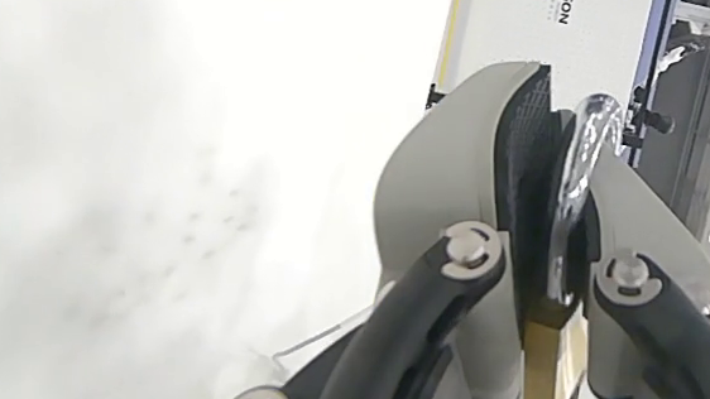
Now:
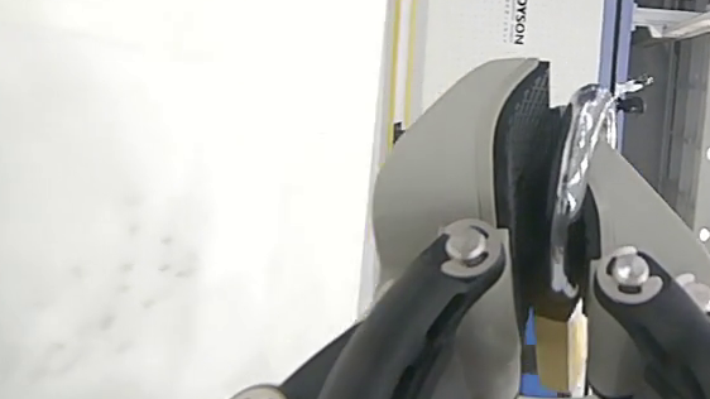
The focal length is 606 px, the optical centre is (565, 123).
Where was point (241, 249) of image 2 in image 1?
[298, 205]
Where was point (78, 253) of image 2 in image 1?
[155, 197]
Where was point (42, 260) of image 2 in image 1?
[121, 202]
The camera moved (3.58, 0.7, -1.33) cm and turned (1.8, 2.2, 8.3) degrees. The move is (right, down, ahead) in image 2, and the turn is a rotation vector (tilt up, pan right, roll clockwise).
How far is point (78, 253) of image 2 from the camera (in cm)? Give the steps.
In image 1: (155, 197)
Lens distortion: too large to triangulate
Estimated depth ≈ 24.0 cm
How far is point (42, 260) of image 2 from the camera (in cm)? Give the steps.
In image 1: (121, 202)
Lens distortion: too large to triangulate
Estimated depth ≈ 22.2 cm
